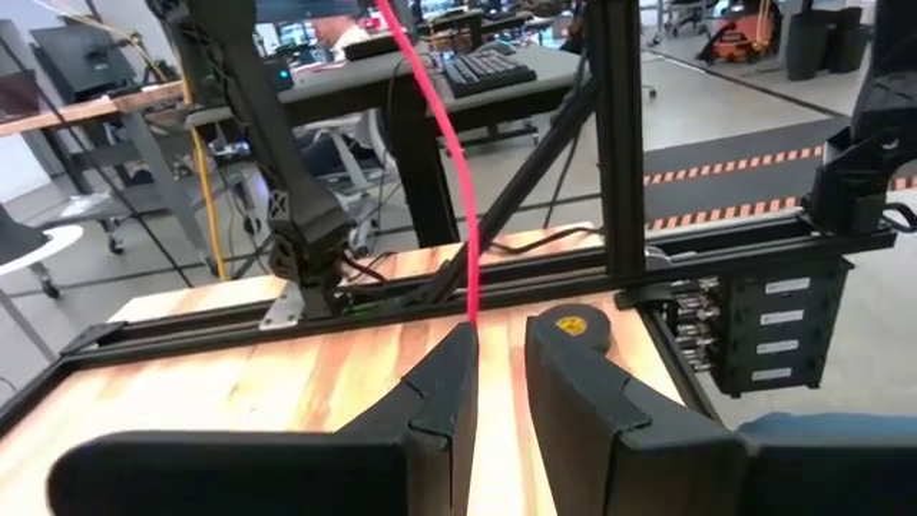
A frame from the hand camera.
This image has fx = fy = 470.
the spool near 581,320 left-right relation to gripper = Right
the spool near 581,320 along-axis offset from the fingertips = 32.7 cm
